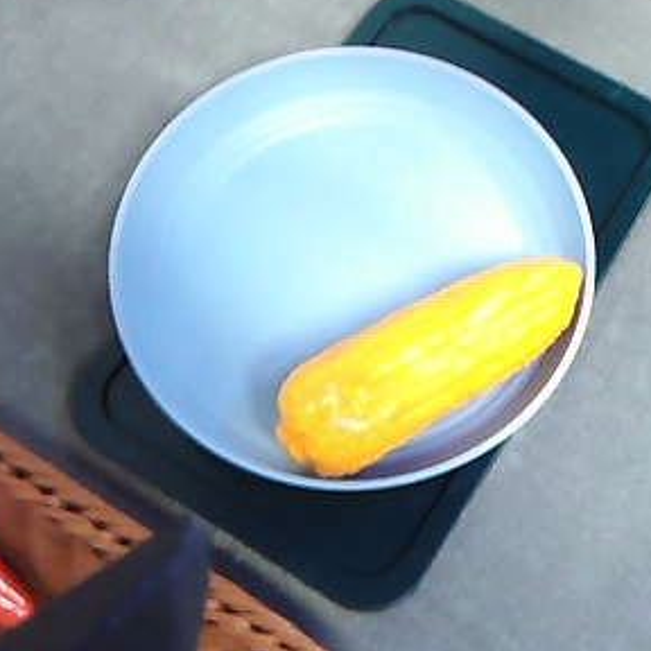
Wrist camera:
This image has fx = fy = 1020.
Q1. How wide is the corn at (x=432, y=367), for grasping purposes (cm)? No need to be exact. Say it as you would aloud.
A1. Five centimetres

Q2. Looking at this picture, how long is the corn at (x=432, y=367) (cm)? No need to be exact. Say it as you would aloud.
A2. Fourteen centimetres

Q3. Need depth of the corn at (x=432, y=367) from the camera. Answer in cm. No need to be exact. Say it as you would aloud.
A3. Forty centimetres

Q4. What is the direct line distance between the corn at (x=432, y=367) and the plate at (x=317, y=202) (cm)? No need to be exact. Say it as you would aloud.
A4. Eleven centimetres

